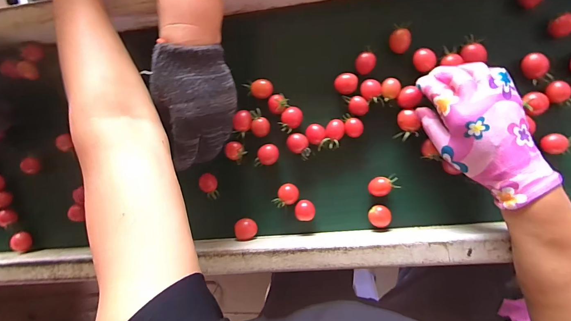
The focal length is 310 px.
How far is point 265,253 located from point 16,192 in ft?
1.36

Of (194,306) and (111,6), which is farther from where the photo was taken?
(111,6)

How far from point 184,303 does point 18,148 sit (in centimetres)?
43.5

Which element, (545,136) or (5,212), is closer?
(545,136)

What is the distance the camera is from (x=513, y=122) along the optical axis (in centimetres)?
31.2

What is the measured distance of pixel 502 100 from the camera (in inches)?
12.37

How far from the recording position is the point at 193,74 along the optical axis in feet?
1.05

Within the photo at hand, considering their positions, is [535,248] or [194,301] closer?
[194,301]

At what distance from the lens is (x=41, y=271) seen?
1.404ft

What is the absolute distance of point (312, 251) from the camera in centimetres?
37.5

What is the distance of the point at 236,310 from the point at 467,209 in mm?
811

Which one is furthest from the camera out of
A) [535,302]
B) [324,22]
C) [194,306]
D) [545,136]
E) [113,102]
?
[324,22]

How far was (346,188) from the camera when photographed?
439mm

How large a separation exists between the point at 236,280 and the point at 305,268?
0.68m

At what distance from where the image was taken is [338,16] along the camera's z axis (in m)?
0.46

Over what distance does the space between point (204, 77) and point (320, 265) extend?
0.25m

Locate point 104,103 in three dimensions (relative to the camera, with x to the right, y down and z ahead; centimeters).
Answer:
(-16.6, -5.1, 28.8)

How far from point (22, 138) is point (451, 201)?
626 mm

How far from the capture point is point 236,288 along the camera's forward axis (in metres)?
0.98

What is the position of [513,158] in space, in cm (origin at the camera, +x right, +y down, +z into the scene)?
(22.3, -0.1, 30.8)

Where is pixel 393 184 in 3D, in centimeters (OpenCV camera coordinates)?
(13.6, 3.2, 39.6)

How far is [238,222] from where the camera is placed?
1.390ft

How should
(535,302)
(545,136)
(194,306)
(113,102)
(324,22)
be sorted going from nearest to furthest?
(194,306)
(113,102)
(535,302)
(545,136)
(324,22)
